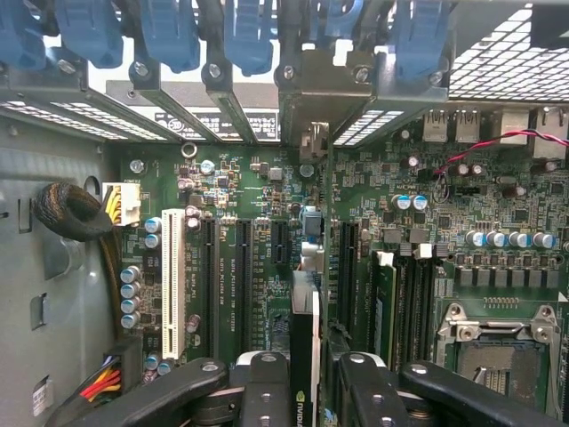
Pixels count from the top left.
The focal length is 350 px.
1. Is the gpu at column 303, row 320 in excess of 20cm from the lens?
No
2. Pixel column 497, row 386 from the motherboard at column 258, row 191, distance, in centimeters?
Around 19.0cm
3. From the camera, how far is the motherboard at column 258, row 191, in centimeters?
Around 20.8cm
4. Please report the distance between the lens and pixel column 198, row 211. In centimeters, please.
Around 20.4cm
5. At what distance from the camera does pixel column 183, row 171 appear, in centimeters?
Around 20.7cm
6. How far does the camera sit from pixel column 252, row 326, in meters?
Around 0.213m
